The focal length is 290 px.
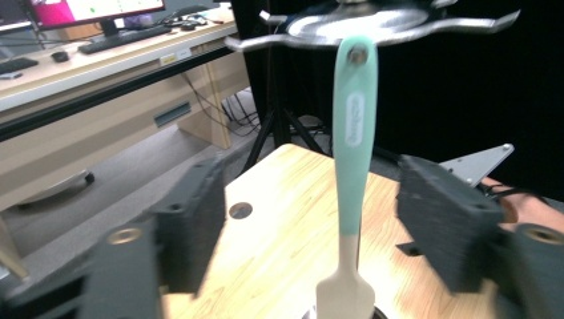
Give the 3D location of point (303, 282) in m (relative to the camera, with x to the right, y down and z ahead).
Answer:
(0.036, 0.193, 0.448)

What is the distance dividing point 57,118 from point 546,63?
161.0 centimetres

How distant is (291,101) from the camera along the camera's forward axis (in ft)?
6.21

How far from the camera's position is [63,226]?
144.4 centimetres

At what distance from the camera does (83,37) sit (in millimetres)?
1570

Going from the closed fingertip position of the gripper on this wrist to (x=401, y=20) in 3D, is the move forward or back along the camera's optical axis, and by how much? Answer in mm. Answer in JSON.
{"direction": "forward", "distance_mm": 21}

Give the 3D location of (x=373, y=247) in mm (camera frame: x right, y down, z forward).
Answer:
(156, 150, 484)

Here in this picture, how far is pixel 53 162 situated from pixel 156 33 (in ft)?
2.59

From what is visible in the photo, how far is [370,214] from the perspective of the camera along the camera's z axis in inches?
21.40

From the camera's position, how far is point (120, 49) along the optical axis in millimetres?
1329

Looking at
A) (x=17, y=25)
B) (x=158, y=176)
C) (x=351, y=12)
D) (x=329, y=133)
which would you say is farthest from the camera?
(x=329, y=133)

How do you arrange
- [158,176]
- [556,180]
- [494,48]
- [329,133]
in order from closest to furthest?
1. [494,48]
2. [556,180]
3. [158,176]
4. [329,133]

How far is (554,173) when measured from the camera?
1139 millimetres

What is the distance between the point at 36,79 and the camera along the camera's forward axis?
1.09 meters

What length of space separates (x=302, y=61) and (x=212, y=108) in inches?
23.64

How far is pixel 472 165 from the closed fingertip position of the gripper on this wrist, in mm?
326

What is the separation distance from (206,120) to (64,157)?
0.81 m

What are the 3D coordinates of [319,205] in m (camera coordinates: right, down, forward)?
(0.079, 0.093, 0.578)

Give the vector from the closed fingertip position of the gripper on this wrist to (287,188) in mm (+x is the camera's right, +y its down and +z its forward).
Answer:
(5, 57, 518)

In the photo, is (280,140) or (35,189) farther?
(280,140)

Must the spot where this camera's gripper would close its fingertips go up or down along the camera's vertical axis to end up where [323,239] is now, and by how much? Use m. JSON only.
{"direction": "down", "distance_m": 0.137}

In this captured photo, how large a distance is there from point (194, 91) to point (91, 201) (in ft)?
2.75

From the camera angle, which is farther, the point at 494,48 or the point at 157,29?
the point at 157,29

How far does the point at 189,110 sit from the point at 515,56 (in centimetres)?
146.3

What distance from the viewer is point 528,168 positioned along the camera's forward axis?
3.898ft

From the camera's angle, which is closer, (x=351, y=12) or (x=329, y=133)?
(x=351, y=12)

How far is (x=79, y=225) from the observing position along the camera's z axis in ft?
4.74
